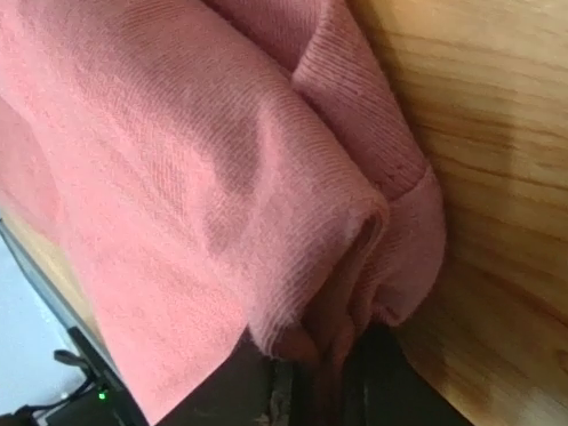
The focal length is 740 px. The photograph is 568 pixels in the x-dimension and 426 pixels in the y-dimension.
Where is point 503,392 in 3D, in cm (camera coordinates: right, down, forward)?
(3.7, 3.0, 12.2)

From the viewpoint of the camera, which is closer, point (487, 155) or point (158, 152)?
point (487, 155)

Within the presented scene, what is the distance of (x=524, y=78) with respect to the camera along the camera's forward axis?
82 mm

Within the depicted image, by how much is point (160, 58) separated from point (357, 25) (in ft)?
0.112

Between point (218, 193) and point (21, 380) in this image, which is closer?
point (218, 193)

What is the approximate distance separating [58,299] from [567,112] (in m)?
0.710

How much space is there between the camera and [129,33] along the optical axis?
0.404 feet

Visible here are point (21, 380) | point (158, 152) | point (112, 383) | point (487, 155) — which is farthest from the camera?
point (21, 380)

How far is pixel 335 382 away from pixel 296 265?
2.0 cm

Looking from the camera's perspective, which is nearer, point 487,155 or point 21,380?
point 487,155

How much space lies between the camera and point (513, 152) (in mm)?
90

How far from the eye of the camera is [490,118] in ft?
0.296

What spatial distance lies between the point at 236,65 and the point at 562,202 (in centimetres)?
5.4

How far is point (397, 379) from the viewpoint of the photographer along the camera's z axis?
100mm

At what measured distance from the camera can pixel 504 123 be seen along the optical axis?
0.089m

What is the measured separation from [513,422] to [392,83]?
0.063 metres

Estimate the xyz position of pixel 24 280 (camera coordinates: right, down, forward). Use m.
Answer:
(-0.316, 0.083, 0.921)

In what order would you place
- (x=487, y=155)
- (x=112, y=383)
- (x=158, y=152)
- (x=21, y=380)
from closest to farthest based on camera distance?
(x=487, y=155), (x=158, y=152), (x=112, y=383), (x=21, y=380)

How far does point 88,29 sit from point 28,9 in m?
0.017

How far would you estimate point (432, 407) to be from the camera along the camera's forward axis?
0.291 feet

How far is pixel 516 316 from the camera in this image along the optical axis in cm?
10.8

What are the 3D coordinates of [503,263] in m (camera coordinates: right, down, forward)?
(0.032, 0.007, 0.104)

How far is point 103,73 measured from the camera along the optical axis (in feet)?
0.413
